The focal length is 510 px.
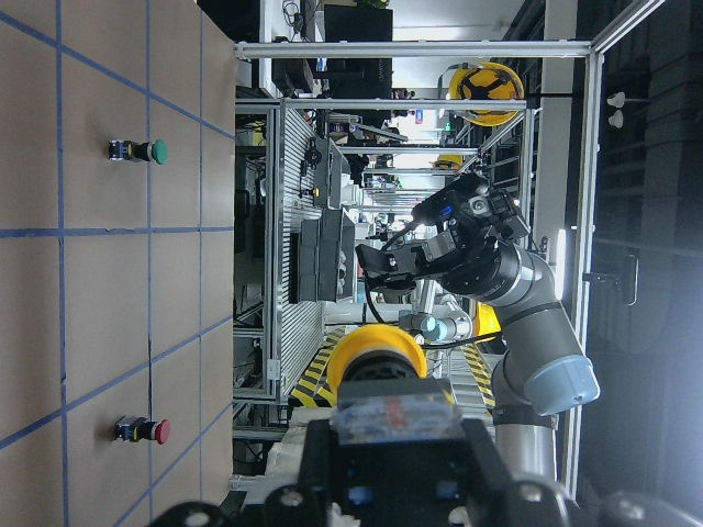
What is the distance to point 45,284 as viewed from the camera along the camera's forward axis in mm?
625

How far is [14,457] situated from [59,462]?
0.088m

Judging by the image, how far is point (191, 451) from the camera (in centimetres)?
105.5

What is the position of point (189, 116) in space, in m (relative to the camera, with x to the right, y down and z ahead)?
(-0.339, -0.290, 1.018)

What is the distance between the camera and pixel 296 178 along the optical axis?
191.8 centimetres

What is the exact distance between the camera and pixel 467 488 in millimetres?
139

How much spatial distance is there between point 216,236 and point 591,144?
0.920m

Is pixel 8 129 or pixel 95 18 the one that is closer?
pixel 8 129

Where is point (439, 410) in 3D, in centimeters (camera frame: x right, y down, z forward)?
(2.4, 4.4, 15.2)

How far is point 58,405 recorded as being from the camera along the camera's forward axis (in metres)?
0.649

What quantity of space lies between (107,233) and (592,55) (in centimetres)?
115.0

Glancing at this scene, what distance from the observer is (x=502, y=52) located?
1.284 meters

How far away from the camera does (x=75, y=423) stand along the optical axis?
2.237 ft

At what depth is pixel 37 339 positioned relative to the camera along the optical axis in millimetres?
611

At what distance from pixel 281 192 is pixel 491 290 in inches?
53.66

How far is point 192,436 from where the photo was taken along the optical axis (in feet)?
3.478

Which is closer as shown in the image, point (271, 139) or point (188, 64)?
point (188, 64)

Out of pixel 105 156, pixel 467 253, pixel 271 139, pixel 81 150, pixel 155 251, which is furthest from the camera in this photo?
pixel 271 139

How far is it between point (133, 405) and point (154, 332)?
12.9 centimetres

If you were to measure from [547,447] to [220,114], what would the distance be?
959 mm

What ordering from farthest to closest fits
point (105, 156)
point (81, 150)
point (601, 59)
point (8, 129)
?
point (601, 59) → point (105, 156) → point (81, 150) → point (8, 129)

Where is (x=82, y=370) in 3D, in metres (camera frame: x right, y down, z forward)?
(-0.378, 0.147, 0.700)
